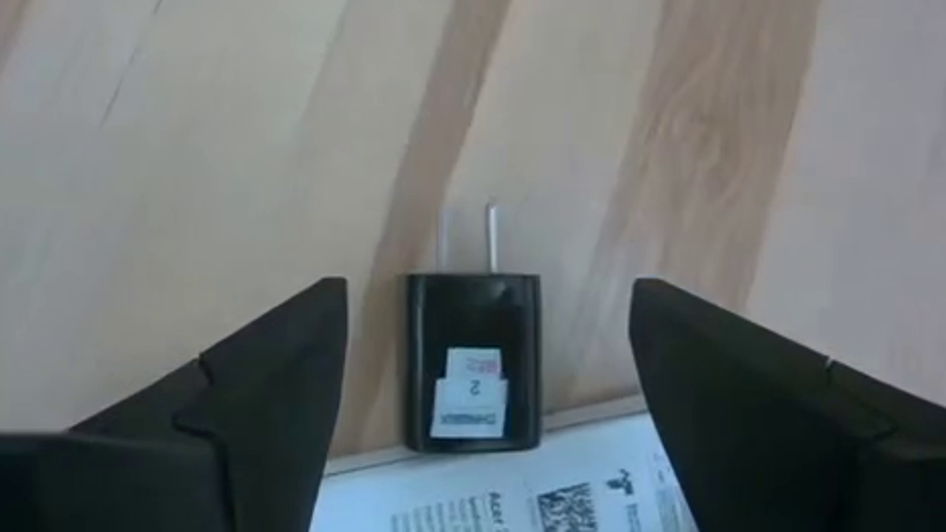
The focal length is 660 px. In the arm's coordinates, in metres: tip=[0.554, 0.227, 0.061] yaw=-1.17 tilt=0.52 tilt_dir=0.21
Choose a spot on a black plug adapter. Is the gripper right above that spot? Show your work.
Black plug adapter: pixel (474, 358)
Where the gripper would land: (461, 297)
Error right in the picture ≈ 0.003 m
Error up in the picture ≈ -0.013 m
Picture right, in the arm's axes = (cos(yaw), sin(yaw)) = (cos(-1.17), sin(-1.17)) = (0.390, -0.921)
Picture up, in the arm's axes = (-sin(yaw), cos(yaw)) = (0.921, 0.390)
Move = error right × picture right + error up × picture up = 0.003 × (0.390, -0.921) + (-0.013) × (0.921, 0.390) = (-0.011, -0.008) m
Target = tip + move = (0.554, 0.227) + (-0.011, -0.008) = (0.543, 0.219) m
Distance to move = √((-0.011)² + (-0.008)²) = 0.014 m
Lined up (within 0.02 m)? 0.014 < 0.02, so yes
